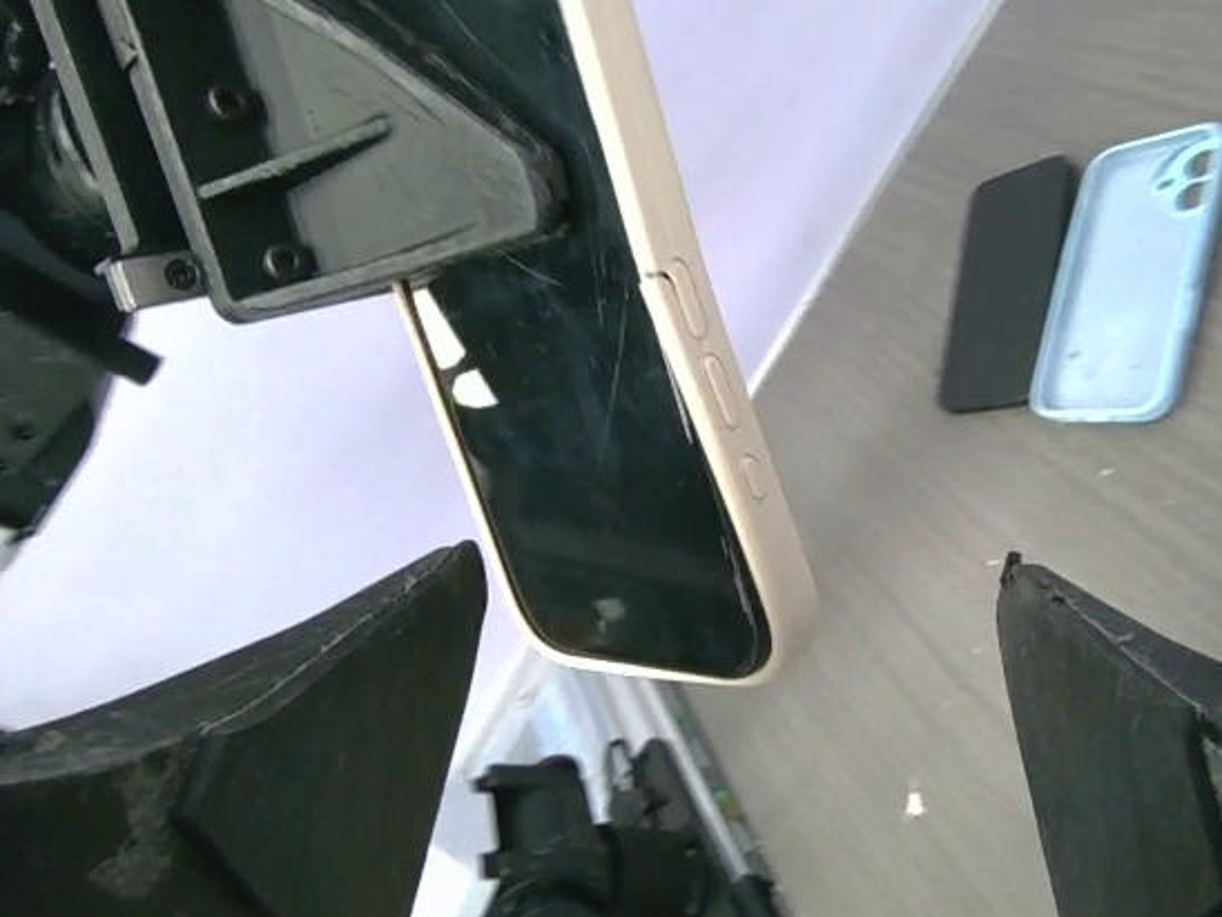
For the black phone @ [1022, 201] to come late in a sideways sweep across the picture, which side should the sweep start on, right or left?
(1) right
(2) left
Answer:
(2)
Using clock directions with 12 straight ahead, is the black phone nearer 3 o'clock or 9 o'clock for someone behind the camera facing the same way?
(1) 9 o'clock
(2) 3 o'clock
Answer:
(2)
